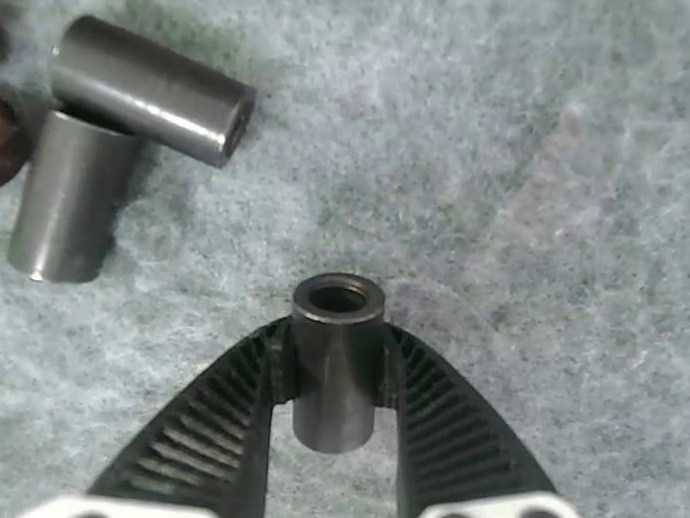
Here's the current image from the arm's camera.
Question: Tell me the distance from the viewpoint to the dark sleeve at 334,377. (in centimetres)
Answer: 11.4 cm.

Question: From the viewpoint of this shot, is point 677,115 under 24 cm away? Return a boolean.
Answer: True

Question: Depth of point 278,382 from the viewer in centimetres?
Answer: 11.4 cm.

Question: For my depth test, please say which of point 146,306 and point 157,423 is the farther object.
Answer: Point 146,306.

Question: Depth reading at point 23,143 in centimetres?
Answer: 12.0 cm.

Question: Tell me the depth offset from point 88,107 to point 629,318. (in centimetres)
Answer: 2.3 cm.

